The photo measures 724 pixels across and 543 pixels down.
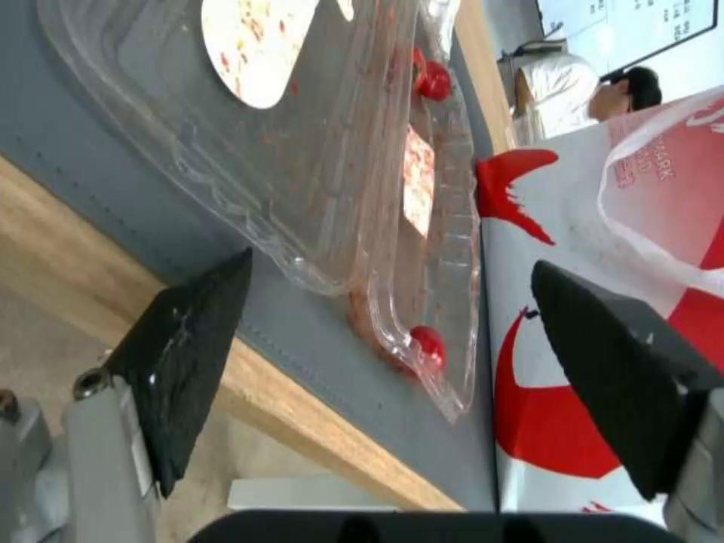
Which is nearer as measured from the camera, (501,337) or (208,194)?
(208,194)

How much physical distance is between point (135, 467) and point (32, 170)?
0.055 metres

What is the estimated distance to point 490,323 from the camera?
351 mm

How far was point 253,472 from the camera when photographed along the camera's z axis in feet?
3.094

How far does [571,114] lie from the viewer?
211.7 cm

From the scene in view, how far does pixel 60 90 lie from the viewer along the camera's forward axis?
8.5 cm

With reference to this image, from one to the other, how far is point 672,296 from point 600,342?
0.200 meters

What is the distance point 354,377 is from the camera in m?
0.166

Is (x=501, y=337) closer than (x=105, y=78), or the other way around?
(x=105, y=78)

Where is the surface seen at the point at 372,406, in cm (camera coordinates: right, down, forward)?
(0.5, 4.7, 17.4)

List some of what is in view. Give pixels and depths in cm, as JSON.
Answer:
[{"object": "tray", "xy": [325, 173], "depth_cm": 16.8}]

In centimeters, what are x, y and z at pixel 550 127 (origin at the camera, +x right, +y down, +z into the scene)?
(110.0, -63.7, 212.5)

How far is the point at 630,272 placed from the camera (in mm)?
256

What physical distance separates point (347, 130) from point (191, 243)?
0.337 ft

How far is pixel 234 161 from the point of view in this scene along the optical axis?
126mm

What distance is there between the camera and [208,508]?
32.44 inches

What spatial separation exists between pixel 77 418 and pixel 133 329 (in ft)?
0.060

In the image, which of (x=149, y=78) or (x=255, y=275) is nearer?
(x=149, y=78)
